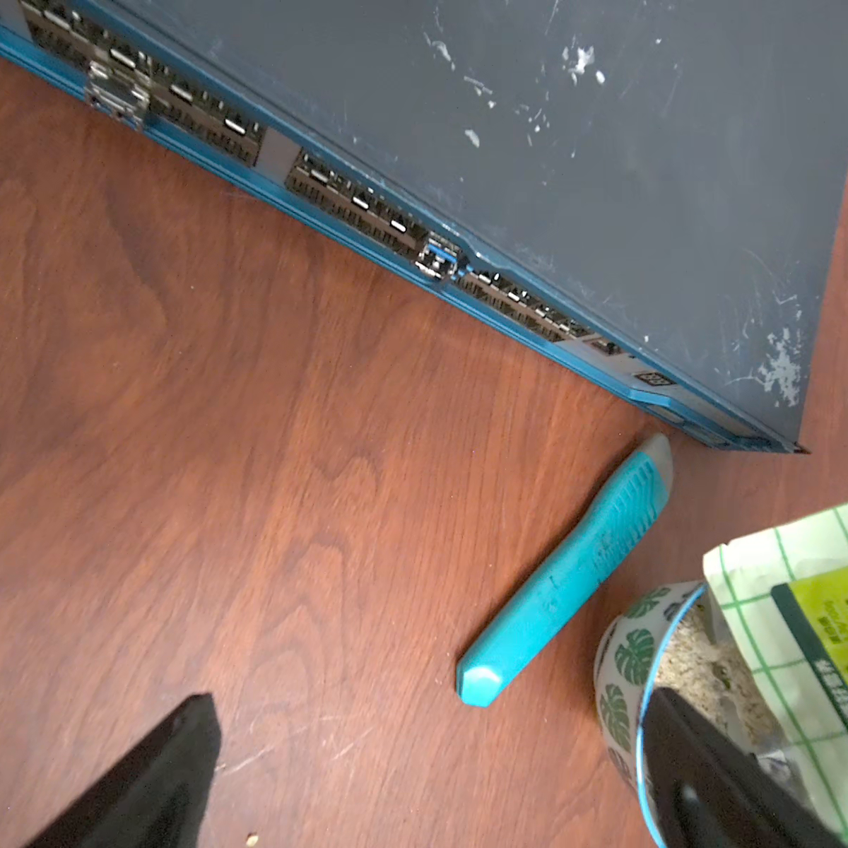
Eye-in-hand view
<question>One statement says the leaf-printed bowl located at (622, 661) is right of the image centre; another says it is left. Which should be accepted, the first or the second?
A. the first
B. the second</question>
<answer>A. the first</answer>
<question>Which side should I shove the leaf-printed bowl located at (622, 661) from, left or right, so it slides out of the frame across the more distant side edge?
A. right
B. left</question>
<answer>A. right</answer>
